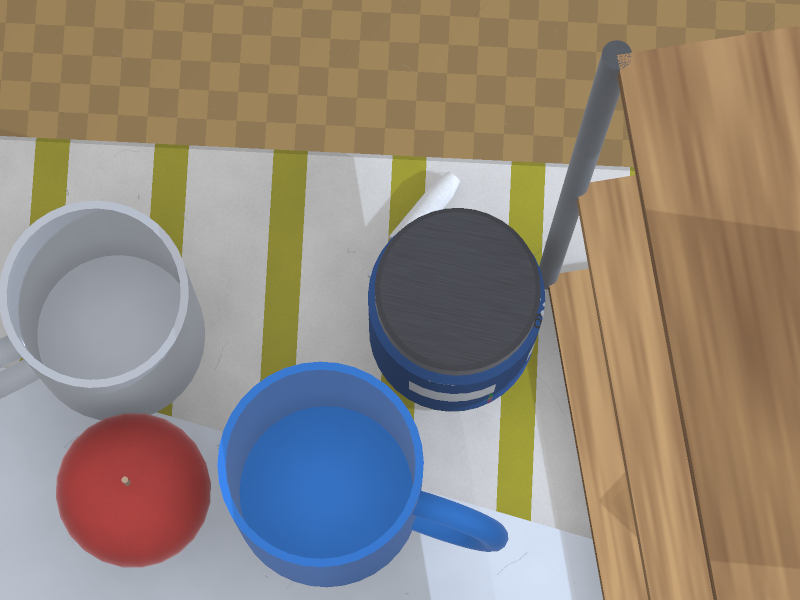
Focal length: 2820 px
- Could you estimate how far the point at (312,543) is from the camera? Give it in centimeters. Return JSON.
- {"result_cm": 112.8}
- Estimate how far the mug near (334,477) lies from the jar near (454,309) in the physical scene. Give it in centimeters. Return JSON.
- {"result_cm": 11.9}
- Say the depth of the mug near (334,477). Give it in centimeters. Return JSON.
- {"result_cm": 113.2}
